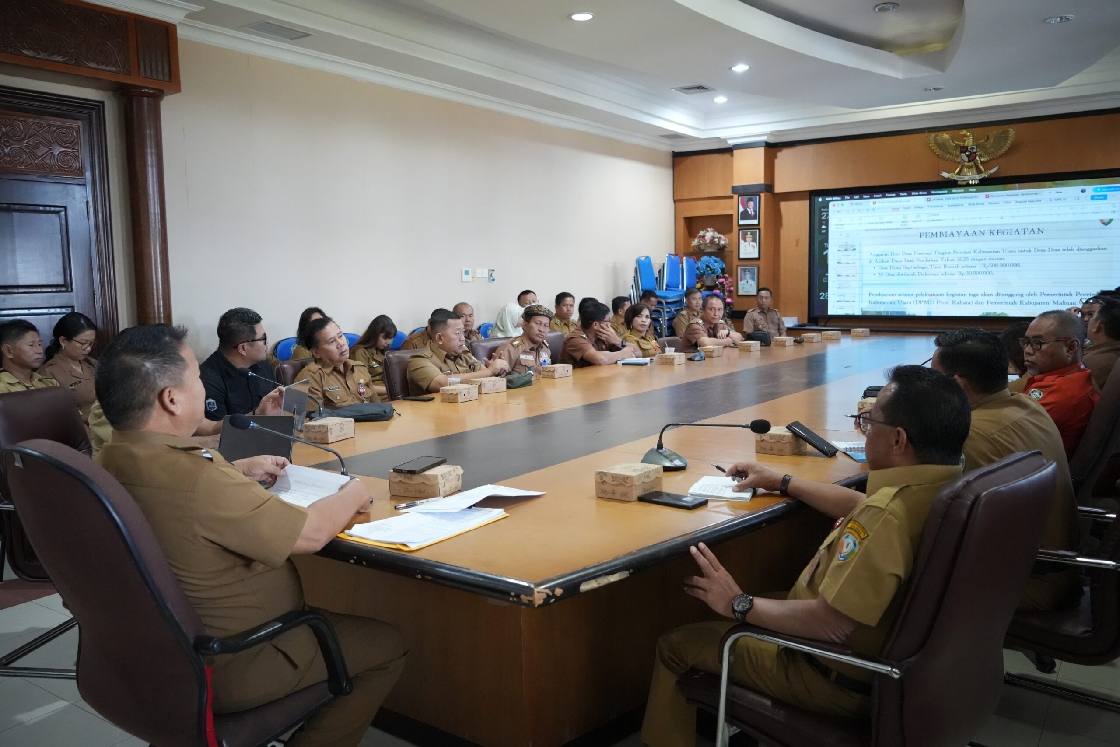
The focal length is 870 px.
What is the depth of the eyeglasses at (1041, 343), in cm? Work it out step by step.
Edge pixels: (1021, 337), (1070, 340)
Real size: about 17.5 cm
Apparent size = sqrt((1070 - 1021)^2 + (340 - 337)^2) = 49 px
Distance from the camera = focal length * real size / apparent size = 870 * 17.5 / 49 = 310.7 cm
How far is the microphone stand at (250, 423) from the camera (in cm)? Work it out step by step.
Edge pixels: (229, 415), (345, 464)
Real size: about 34.9 cm
Apparent size = sqrt((345 - 229)^2 + (464 - 415)^2) = 126 px
Distance from the camera = focal length * real size / apparent size = 870 * 34.9 / 126 = 241.0 cm
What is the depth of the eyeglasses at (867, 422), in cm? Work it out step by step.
Edge pixels: (845, 415), (890, 424)
Real size: about 11.0 cm
Apparent size = sqrt((890 - 845)^2 + (424 - 415)^2) = 46 px
Distance from the camera = focal length * real size / apparent size = 870 * 11.0 / 46 = 208.0 cm
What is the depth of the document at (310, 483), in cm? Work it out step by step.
Edge pixels: (269, 491), (352, 477)
Real size: about 20.9 cm
Apparent size = sqrt((352 - 269)^2 + (491 - 477)^2) = 84 px
Distance from the camera = focal length * real size / apparent size = 870 * 20.9 / 84 = 216.5 cm
